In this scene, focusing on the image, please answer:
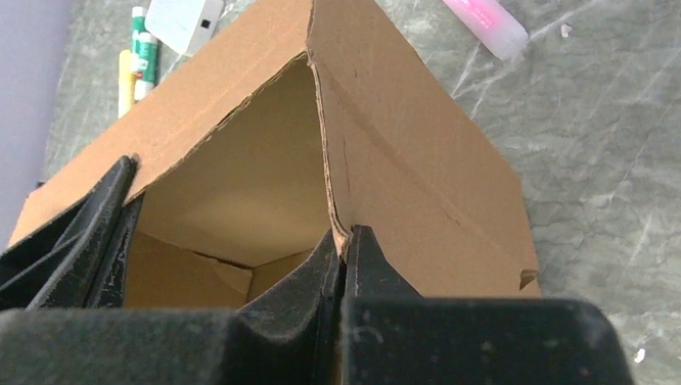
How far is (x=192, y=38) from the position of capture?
469 millimetres

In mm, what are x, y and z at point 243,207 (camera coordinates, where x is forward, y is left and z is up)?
(310, 66, -10)

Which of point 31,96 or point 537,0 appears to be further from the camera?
point 31,96

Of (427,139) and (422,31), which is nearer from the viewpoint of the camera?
(427,139)

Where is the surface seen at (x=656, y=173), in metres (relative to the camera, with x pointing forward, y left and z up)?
(0.223, -0.168, 0.010)

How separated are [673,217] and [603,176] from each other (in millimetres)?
39

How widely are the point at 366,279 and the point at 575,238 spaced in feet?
0.659

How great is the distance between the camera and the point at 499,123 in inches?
10.94

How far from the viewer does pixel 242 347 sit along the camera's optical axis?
0.122 ft

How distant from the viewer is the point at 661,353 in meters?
0.218

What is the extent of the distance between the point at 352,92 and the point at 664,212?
0.183m

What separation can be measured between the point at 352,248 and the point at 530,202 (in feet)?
0.607

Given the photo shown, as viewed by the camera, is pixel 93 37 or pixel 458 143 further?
pixel 93 37

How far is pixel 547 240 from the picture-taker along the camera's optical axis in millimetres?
256

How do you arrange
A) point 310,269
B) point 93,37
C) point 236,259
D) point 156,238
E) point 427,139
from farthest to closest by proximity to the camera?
point 93,37 → point 236,259 → point 156,238 → point 427,139 → point 310,269

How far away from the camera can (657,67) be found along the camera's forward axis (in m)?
0.224

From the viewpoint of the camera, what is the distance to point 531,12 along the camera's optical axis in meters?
0.268

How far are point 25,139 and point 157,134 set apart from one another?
0.687 meters

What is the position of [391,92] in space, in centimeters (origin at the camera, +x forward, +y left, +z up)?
(17.7, -2.1, 4.0)

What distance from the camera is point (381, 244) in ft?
0.483

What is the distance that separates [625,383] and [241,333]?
29mm

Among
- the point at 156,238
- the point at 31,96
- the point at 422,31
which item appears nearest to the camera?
the point at 422,31

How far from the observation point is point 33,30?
2.330 ft
